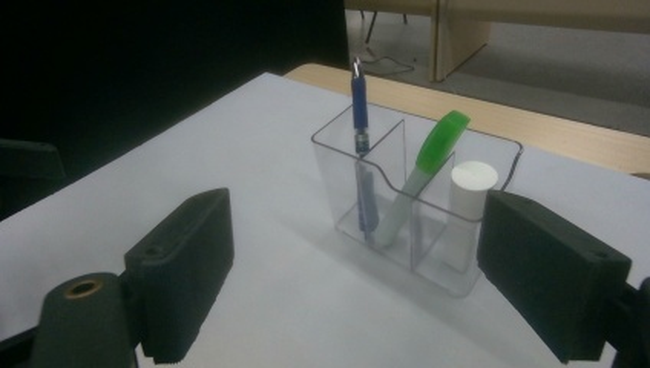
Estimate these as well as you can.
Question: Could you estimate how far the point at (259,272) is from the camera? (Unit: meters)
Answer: Roughly 0.290 meters.

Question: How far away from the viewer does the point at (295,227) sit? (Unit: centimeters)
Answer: Roughly 32.1 centimeters.

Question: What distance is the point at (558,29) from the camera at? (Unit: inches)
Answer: Roughly 80.3 inches.

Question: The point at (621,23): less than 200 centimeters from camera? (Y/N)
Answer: Y.

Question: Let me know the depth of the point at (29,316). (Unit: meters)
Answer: Roughly 0.297 meters.

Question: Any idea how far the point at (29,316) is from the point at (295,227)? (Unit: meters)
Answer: Roughly 0.249 meters.

